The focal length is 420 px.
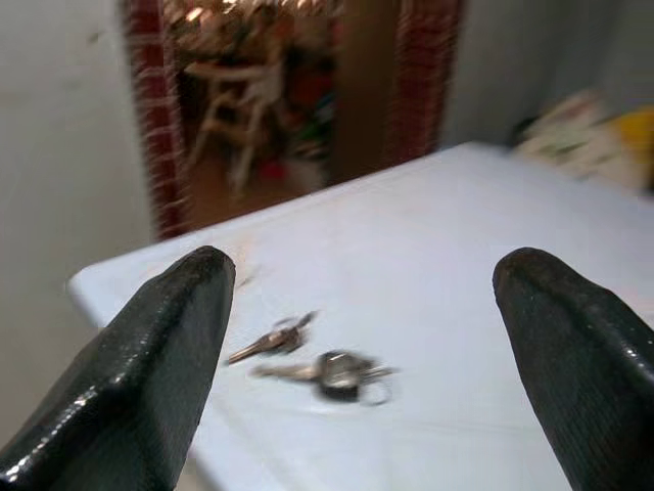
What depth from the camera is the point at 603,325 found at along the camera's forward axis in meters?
0.07

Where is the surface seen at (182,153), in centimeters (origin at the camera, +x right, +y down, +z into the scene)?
(-27.9, -16.7, 80.3)

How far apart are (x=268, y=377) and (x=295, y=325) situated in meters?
0.06

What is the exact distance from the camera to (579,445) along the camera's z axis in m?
0.07

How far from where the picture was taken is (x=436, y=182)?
0.77 m

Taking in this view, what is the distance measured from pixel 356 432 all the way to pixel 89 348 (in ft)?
0.77

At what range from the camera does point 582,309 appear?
71mm

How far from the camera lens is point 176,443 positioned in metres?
0.07

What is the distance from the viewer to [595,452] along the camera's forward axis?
6.5cm

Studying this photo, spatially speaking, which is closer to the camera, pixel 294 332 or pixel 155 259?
pixel 294 332

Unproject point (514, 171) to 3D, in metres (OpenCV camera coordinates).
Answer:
(0.392, -0.141, 0.847)

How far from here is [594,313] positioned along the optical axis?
2.71 inches

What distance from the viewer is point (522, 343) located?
3.48 inches

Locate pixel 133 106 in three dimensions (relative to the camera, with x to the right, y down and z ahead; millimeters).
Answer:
(-347, -240, 743)

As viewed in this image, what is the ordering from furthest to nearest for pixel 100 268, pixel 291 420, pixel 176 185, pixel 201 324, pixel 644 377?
1. pixel 176 185
2. pixel 100 268
3. pixel 291 420
4. pixel 201 324
5. pixel 644 377

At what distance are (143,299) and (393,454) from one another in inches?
8.96

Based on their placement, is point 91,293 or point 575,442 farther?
point 91,293

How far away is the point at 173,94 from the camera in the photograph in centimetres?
75.0

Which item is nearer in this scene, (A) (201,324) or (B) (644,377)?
(B) (644,377)

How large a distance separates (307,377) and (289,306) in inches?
3.28

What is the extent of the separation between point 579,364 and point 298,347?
27.0 cm

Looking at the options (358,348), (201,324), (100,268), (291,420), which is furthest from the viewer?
(100,268)

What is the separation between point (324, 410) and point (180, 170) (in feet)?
2.15
